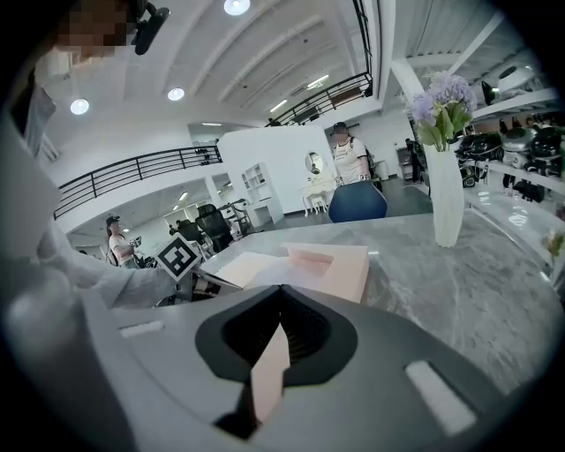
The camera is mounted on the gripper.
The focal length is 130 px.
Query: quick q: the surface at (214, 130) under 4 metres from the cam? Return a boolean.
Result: False
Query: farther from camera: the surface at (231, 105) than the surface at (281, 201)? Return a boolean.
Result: True
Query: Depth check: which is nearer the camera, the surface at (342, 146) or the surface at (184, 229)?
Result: surface at (342, 146)
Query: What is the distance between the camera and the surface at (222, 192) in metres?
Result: 7.11
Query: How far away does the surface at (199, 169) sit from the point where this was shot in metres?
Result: 4.16
